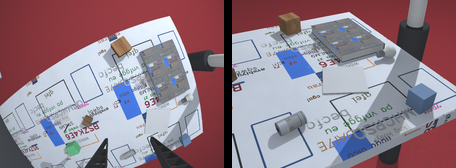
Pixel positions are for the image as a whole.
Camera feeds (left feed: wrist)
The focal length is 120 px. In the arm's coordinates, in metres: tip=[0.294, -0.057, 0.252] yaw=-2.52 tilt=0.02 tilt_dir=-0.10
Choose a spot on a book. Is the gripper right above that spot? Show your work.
Book: at (165, 70)
Going straight down, the gripper lands at: (118, 96)
Offset right in the image ≈ 0.156 m
Offset up in the image ≈ 0.094 m
Image right, in the arm's axes = (cos(yaw), sin(yaw)) = (cos(-2.52), sin(-2.52)) = (-0.813, -0.582)
Image up, in the arm's axes = (-sin(yaw), cos(yaw)) = (0.582, -0.813)
Move = offset right · image right + offset up · image up = 0.156 · (-0.813, -0.582) + 0.094 · (0.582, -0.813) = (-0.072, -0.167) m
Target = tip + move = (0.294, -0.057) + (-0.072, -0.167) = (0.222, -0.224) m
Length of the move = √((-0.072)² + (-0.167)²) = 0.182 m
Lined up (within 0.02 m)? 0.182 ≥ 0.02, so no
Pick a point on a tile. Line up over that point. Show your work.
Tile: at (157, 120)
Going straight down, the gripper lands at: (118, 96)
Offset right in the image ≈ 0.147 m
Offset up in the image ≈ -0.089 m
Image right, in the arm's axes = (cos(yaw), sin(yaw)) = (cos(-2.52), sin(-2.52)) = (-0.813, -0.582)
Image up, in the arm's axes = (-sin(yaw), cos(yaw)) = (0.582, -0.813)
Move = offset right · image right + offset up · image up = 0.147 · (-0.813, -0.582) + (-0.089) · (0.582, -0.813) = (-0.171, -0.013) m
Target = tip + move = (0.294, -0.057) + (-0.171, -0.013) = (0.123, -0.070) m
Length of the move = √((-0.171)² + (-0.013)²) = 0.171 m
Already lined up (within 0.02 m)? 0.171 ≥ 0.02, so no
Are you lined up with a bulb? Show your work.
Bulb: at (188, 98)
Going straight down, the gripper lands at: (118, 96)
Offset right in the image ≈ 0.256 m
Offset up in the image ≈ -0.001 m
Image right, in the arm's axes = (cos(yaw), sin(yaw)) = (cos(-2.52), sin(-2.52)) = (-0.813, -0.582)
Image up, in the arm's axes = (-sin(yaw), cos(yaw)) = (0.582, -0.813)
Move = offset right · image right + offset up · image up = 0.256 · (-0.813, -0.582) + (-0.001) · (0.582, -0.813) = (-0.209, -0.148) m
Target = tip + move = (0.294, -0.057) + (-0.209, -0.148) = (0.085, -0.205) m
Length of the move = √((-0.209)² + (-0.148)²) = 0.256 m
Lined up (within 0.02 m)? 0.256 ≥ 0.02, so no
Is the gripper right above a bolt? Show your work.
Bolt: at (144, 82)
Going straight down, the gripper lands at: (118, 96)
Offset right in the image ≈ 0.085 m
Offset up in the image ≈ 0.051 m
Image right, in the arm's axes = (cos(yaw), sin(yaw)) = (cos(-2.52), sin(-2.52)) = (-0.813, -0.582)
Image up, in the arm's axes = (-sin(yaw), cos(yaw)) = (0.582, -0.813)
Move = offset right · image right + offset up · image up = 0.085 · (-0.813, -0.582) + 0.051 · (0.582, -0.813) = (-0.039, -0.091) m
Target = tip + move = (0.294, -0.057) + (-0.039, -0.091) = (0.255, -0.148) m
Length of the move = √((-0.039)² + (-0.091)²) = 0.099 m
Lined up (within 0.02 m)? 0.099 ≥ 0.02, so no
